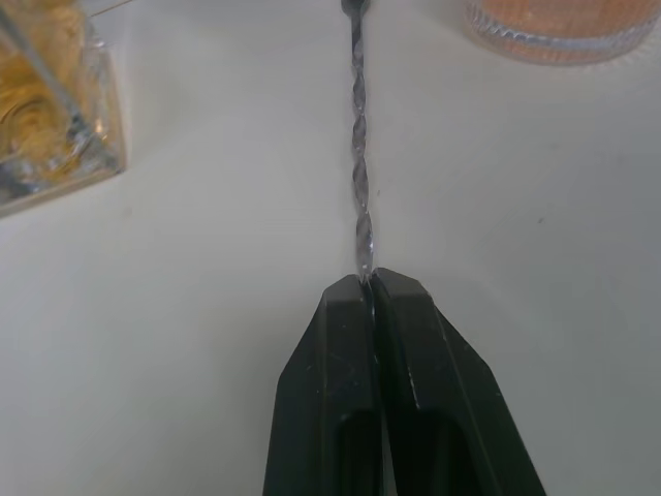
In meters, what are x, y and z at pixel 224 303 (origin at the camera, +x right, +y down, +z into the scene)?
(-0.026, 0.014, 0.103)

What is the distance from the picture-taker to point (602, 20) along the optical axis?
132 mm

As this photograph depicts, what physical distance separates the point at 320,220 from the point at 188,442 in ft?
0.20

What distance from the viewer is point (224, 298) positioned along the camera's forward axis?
10.4 centimetres

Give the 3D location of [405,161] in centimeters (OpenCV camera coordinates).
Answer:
(2.3, -2.5, 12.1)

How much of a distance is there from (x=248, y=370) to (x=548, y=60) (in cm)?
14.5

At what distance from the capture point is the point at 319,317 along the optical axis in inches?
2.93

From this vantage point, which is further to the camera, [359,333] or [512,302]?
[512,302]

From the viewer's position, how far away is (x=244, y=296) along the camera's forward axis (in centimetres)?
10.4

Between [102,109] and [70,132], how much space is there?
21 millimetres

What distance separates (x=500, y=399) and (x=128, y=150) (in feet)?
0.47

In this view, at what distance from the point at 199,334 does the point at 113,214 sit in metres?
0.06

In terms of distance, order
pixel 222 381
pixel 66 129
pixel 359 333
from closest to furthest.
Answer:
pixel 359 333, pixel 222 381, pixel 66 129

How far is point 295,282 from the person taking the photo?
10.3 cm

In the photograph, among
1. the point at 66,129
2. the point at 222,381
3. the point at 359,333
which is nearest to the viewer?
the point at 359,333

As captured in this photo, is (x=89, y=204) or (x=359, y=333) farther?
(x=89, y=204)

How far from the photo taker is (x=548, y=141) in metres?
0.12

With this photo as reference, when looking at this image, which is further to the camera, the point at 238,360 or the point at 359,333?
the point at 238,360

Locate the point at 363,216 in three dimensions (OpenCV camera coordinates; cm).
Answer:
(1.0, -0.8, 11.2)

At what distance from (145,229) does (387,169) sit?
75 millimetres

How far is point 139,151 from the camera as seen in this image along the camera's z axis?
146mm

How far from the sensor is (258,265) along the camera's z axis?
0.11m

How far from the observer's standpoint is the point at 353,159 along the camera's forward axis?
125 millimetres
